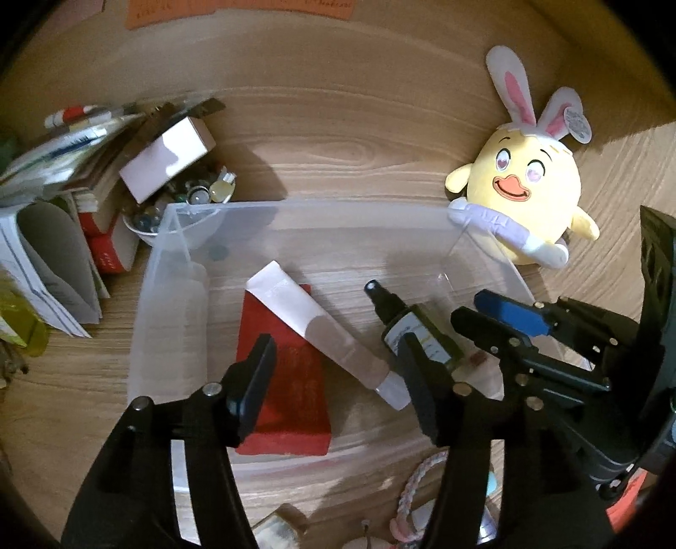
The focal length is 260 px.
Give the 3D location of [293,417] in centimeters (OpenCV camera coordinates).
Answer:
(-2.4, 7.9, 12.4)

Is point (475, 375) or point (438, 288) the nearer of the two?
point (475, 375)

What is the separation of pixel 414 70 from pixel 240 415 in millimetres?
314

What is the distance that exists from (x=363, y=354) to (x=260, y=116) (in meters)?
0.23

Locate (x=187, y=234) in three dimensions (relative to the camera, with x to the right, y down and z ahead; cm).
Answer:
(-10.7, -2.7, 16.2)

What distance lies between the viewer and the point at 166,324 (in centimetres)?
11.7

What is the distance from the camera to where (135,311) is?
0.17 m

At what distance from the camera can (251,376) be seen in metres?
0.08

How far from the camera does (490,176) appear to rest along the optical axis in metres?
0.26

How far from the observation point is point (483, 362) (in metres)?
0.20

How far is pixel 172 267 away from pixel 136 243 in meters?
0.11

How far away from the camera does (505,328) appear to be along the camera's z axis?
12.1 cm

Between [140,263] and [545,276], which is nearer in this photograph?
[140,263]

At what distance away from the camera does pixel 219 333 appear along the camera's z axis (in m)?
0.18

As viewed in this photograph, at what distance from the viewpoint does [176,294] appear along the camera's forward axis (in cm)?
13.9

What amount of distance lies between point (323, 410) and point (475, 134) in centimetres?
36.5

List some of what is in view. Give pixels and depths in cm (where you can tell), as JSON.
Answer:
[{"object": "white tube", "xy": [321, 325], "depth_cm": 17.8}, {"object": "worktop", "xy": [338, 139], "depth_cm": 25.8}, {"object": "clear bin", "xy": [304, 207]}, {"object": "red box", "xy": [287, 380], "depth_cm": 14.4}]

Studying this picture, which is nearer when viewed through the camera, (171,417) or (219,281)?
(171,417)
